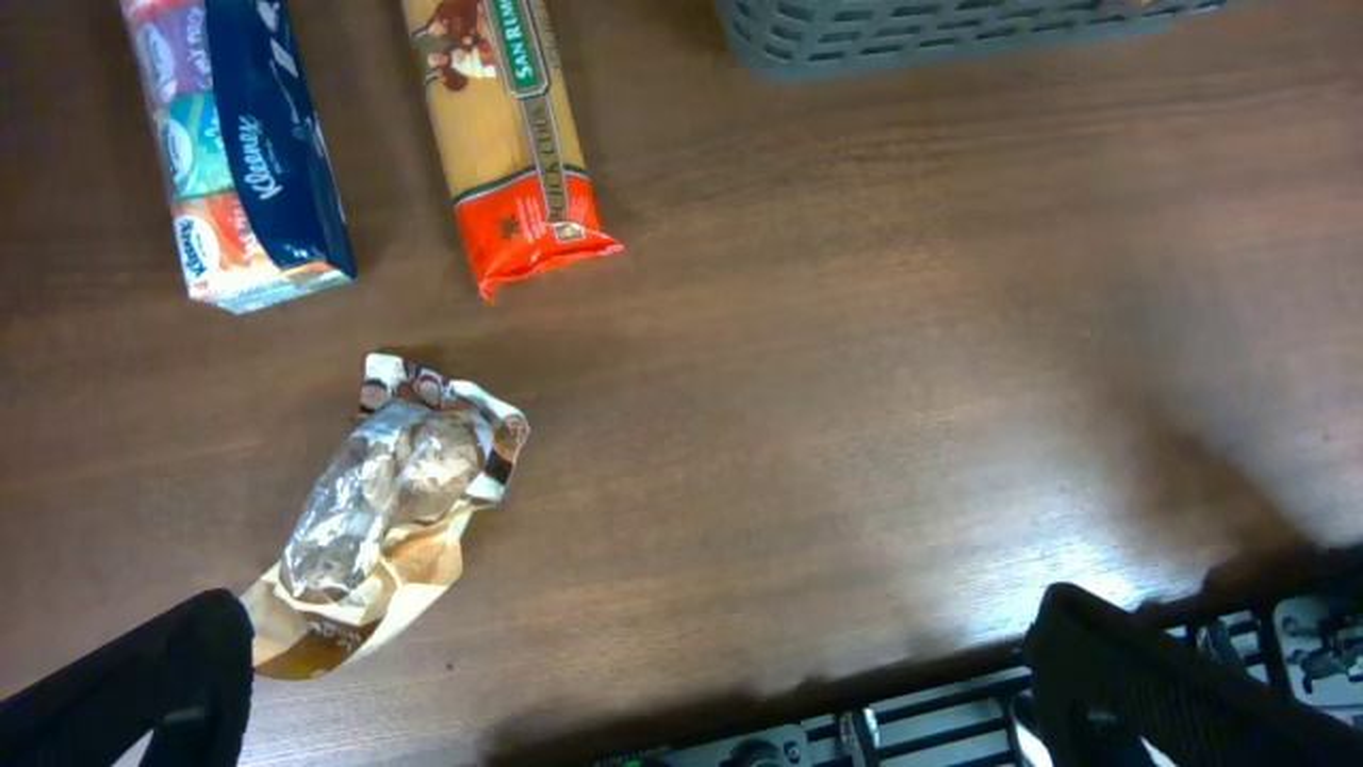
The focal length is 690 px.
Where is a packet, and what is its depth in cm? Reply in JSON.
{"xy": [367, 567], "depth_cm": 35.8}
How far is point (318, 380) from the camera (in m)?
0.413
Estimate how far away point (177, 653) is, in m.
0.078
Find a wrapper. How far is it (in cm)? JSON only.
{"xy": [484, 45], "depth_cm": 40.4}
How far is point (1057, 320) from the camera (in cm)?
45.6
